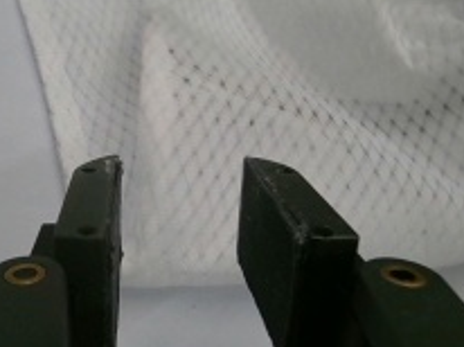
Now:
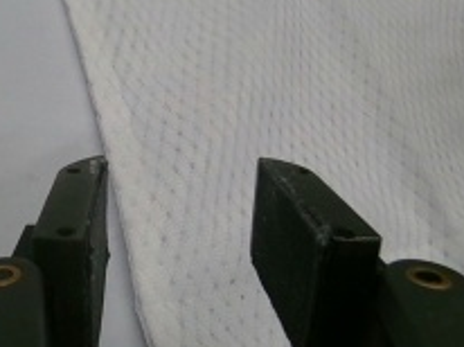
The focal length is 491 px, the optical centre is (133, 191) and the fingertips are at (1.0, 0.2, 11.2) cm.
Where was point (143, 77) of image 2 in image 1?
[93, 80]
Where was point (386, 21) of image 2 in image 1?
[326, 25]
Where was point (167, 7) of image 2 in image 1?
[118, 19]
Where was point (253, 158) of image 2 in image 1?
[207, 157]
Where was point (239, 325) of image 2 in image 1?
[211, 321]
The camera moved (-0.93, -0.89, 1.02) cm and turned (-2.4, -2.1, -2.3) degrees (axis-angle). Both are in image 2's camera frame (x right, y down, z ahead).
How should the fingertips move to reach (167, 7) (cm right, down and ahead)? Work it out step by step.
Match in image 1: (118, 19)
Lens distortion: small
With the camera's turn undone = (118, 19) rotated by (2.4, 2.1, 2.3) degrees = (143, -5)
Parallax in x = 143 - 167 = -24 px
Pixels from centre = 143 - 133 = 10 px
Depth = (focal length * move right - pixels from centre * move ahead) / parallax = (491 * (-0.93) - 10 * 1.02) / (-24) = (-456.63 - 10.2) / (-24) = -466.83 / (-24) = 19.5 cm
Right of the camera = (x - centre x) * depth / focal length = (167 - 133) * 19.5 / 491 = 1.4 cm
Down from the camera = (y - centre y) * depth / focal length = (7 - 191) * 19.5 / 491 = -7.3 cm
Offset = (right, down, depth) - fingertips = (1.4, -7.3, 19.5) - (1.0, 0.2, 11.2) = (0.4, -7.5, 8.3) cm
Between the fingers? no
